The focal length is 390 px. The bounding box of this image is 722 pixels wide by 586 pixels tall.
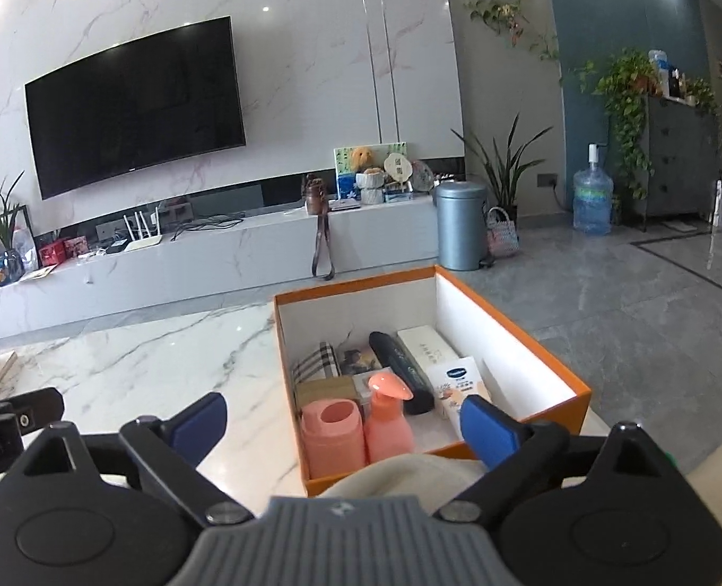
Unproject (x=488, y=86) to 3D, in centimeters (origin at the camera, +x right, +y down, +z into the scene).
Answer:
(76.3, -122.6, 205.4)

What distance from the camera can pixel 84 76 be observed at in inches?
57.93

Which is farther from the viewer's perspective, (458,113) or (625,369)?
(458,113)

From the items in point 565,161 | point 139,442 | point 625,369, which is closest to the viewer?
point 139,442

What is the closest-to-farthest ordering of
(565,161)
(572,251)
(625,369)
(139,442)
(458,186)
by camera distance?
(139,442) → (625,369) → (458,186) → (572,251) → (565,161)

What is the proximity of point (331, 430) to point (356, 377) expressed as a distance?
109mm

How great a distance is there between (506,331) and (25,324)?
8.178 ft

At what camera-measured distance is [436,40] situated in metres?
1.88

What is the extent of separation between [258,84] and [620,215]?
2502 mm

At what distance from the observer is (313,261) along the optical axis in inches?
77.60

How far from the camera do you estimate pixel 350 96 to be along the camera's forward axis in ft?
6.33

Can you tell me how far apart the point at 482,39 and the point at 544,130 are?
69.7 centimetres

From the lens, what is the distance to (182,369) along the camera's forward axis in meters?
0.56

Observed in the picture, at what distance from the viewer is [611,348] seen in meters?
1.16

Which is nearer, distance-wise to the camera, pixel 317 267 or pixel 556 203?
pixel 317 267

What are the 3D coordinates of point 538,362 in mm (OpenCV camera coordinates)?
(156, 60, 322)

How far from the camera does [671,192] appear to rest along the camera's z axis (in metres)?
2.24

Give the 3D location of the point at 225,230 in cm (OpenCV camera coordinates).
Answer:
(-65.5, -30.5, 184.1)

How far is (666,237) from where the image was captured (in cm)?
213.0

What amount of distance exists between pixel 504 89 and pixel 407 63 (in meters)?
0.63

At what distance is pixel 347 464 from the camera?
311 millimetres

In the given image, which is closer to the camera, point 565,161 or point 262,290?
point 262,290

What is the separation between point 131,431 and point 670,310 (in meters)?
1.86
